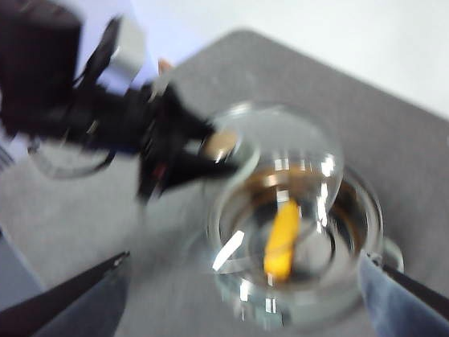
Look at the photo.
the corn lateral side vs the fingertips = right
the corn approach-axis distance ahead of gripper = 36 cm
